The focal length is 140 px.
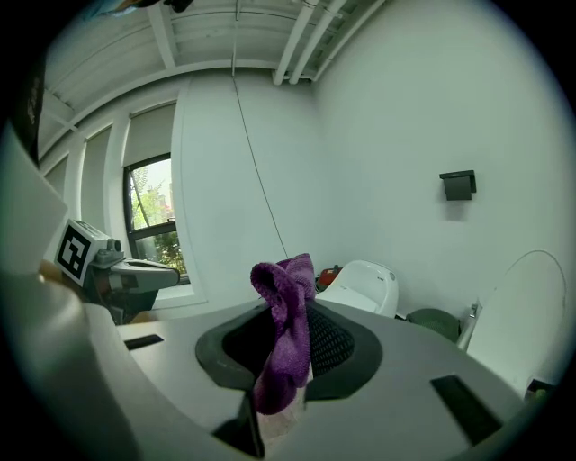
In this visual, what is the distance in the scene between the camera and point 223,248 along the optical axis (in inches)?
43.33

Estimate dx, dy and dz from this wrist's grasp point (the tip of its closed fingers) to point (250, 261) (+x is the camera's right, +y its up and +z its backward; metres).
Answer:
(-0.348, -0.230, -1.074)

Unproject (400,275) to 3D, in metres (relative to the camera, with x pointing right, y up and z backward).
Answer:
(0.825, -0.344, -0.829)

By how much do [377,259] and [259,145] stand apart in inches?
58.08

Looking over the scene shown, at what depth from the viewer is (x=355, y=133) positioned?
0.971 m

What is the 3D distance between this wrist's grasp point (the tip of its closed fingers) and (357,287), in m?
0.874

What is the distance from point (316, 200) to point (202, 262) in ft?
4.018

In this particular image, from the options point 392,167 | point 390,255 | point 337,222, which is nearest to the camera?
point 392,167

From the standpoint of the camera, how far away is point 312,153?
1314 mm

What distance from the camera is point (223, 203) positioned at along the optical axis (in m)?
1.082

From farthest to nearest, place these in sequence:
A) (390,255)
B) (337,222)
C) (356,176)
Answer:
(337,222), (356,176), (390,255)

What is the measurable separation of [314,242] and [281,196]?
56.5 cm

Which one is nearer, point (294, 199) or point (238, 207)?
point (238, 207)

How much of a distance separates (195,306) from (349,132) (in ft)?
7.032

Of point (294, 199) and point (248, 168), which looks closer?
point (248, 168)

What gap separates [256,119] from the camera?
1110mm

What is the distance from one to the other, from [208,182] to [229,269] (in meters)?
0.784

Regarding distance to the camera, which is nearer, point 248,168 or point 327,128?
point 248,168

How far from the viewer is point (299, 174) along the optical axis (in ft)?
4.200

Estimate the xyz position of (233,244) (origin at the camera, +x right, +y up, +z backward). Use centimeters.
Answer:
(-49.1, -12.4, -112.6)

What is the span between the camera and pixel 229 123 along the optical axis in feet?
3.407

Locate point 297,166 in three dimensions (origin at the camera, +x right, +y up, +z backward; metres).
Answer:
(0.072, 0.635, -1.270)

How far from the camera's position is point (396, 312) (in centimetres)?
84.0

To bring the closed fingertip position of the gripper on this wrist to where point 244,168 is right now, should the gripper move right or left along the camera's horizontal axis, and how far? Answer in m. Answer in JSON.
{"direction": "left", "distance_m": 0.401}

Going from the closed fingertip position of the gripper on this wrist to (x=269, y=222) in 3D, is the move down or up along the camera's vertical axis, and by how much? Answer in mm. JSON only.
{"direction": "up", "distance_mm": 120}

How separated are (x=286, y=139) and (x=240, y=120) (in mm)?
494

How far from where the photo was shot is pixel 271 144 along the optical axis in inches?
46.28
